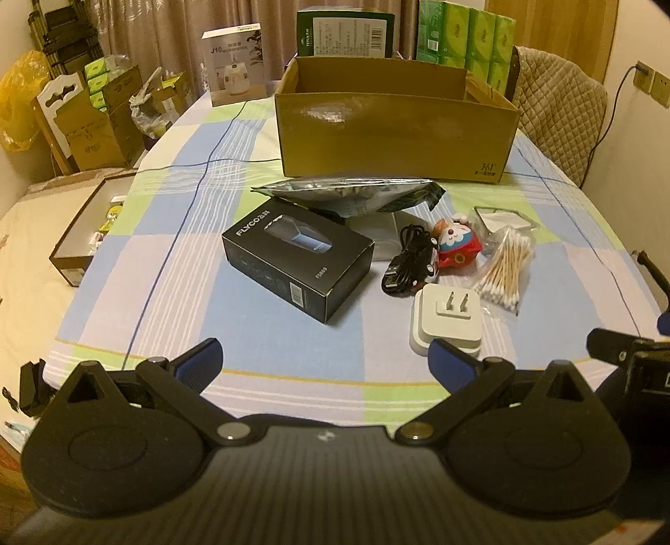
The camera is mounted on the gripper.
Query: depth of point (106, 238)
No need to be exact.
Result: 35 cm.
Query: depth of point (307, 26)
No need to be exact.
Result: 50 cm.
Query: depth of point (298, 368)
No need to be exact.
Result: 25 cm.
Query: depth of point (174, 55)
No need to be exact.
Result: 129 cm.
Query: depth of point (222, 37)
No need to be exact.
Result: 51 cm.
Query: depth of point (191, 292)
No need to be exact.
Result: 30 cm.
